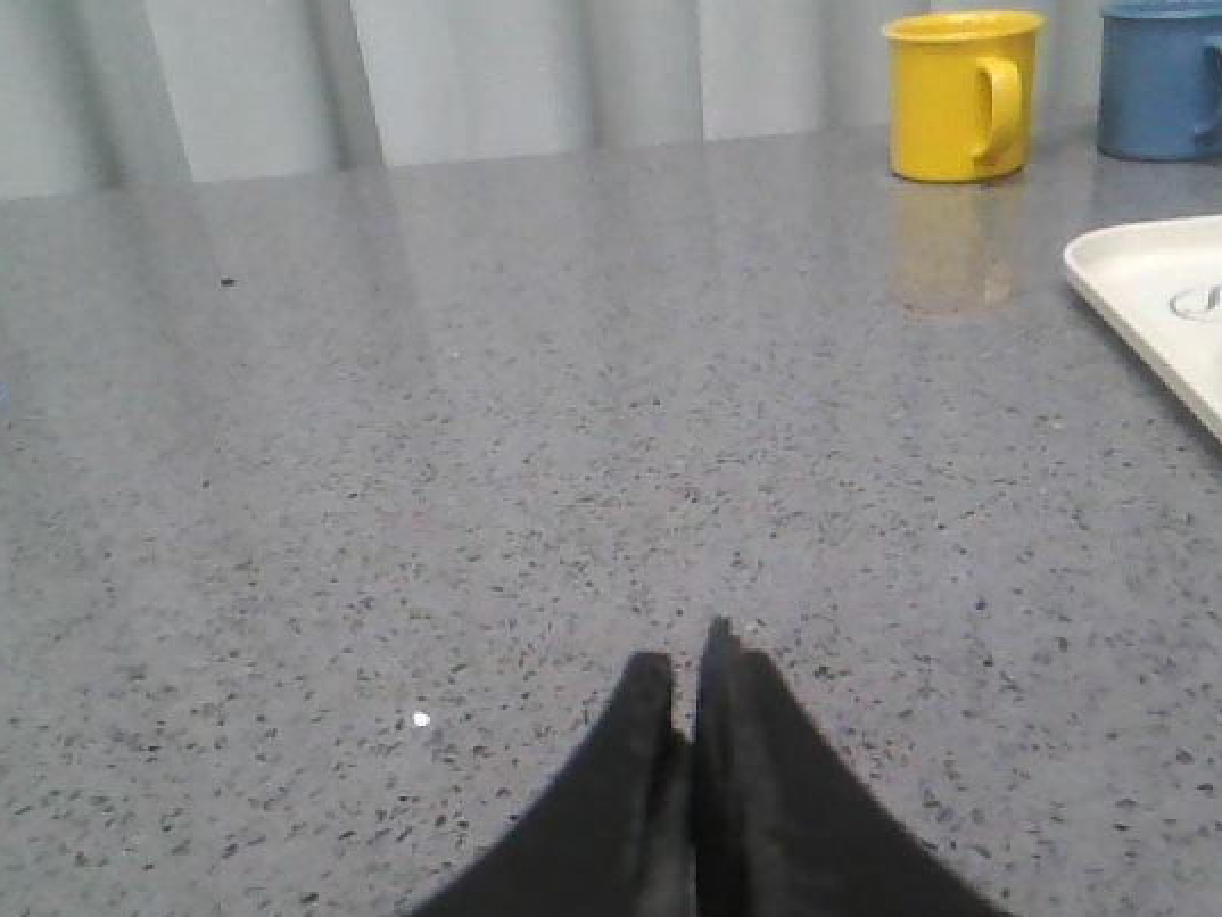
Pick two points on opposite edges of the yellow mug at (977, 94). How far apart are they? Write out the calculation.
True size ~ 6.6 cm
Opposite edges: (893, 98), (1029, 93)
Apparent size = sqrt((1029 - 893)**2 + (98 - 93)**2) = 136 px
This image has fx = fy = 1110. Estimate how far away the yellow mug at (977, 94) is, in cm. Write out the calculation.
Distance = focal length * true size / apparent size = 1110 * 6.6 / 136 = 53.9 cm
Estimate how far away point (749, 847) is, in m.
0.081
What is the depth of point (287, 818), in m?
0.202
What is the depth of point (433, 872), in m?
0.188
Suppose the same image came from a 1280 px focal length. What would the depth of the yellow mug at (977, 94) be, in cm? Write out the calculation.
Distance = focal length * true size / apparent size = 1280 * 6.6 / 136 = 62.1 cm
